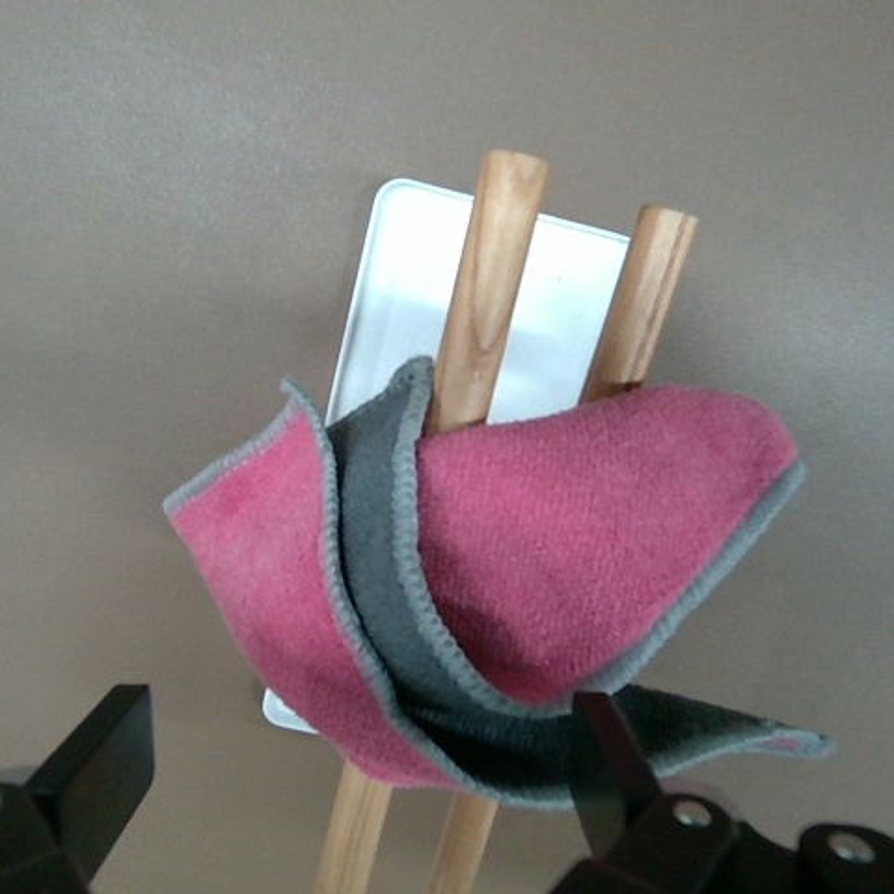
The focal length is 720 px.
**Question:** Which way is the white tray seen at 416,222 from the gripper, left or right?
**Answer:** right

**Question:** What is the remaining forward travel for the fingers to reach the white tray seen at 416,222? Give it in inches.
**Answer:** 4.8 inches

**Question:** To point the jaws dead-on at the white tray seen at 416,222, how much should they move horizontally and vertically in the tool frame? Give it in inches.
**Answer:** right by 0.5 inches and up by 5.5 inches

